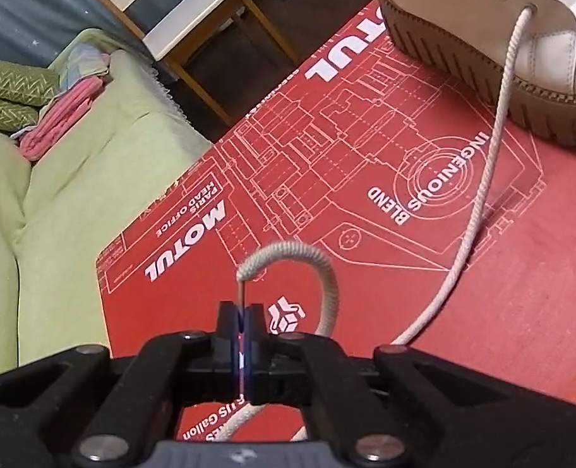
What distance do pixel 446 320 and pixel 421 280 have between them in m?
0.030

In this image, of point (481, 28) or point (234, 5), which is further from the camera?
point (234, 5)

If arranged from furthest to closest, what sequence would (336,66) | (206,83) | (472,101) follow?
(206,83) > (336,66) > (472,101)

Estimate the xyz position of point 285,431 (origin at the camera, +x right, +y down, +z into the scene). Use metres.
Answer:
(0.000, 0.112, 0.251)

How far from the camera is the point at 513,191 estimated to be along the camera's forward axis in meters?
0.249

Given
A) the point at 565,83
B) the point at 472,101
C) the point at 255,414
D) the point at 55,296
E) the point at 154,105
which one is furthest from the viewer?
the point at 154,105

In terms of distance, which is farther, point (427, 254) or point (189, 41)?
point (189, 41)

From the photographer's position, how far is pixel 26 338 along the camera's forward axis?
991mm

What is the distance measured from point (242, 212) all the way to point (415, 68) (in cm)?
18.0

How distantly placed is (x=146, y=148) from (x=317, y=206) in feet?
3.050

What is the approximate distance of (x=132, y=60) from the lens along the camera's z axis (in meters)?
1.862

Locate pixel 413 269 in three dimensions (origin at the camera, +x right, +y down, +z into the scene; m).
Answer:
(0.072, 0.021, 0.263)

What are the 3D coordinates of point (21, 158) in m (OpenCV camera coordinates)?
(-1.043, -0.288, 1.628)

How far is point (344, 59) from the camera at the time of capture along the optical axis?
403mm

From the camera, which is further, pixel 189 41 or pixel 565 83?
pixel 189 41

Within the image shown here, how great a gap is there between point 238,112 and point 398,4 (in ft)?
5.207

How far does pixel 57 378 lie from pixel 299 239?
249 mm

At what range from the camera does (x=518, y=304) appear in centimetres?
21.6

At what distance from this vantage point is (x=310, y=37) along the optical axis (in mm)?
1835

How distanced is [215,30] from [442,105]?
1.465 meters

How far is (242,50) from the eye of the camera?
6.918 feet

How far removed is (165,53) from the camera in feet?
4.950

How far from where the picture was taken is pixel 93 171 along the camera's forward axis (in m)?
1.278
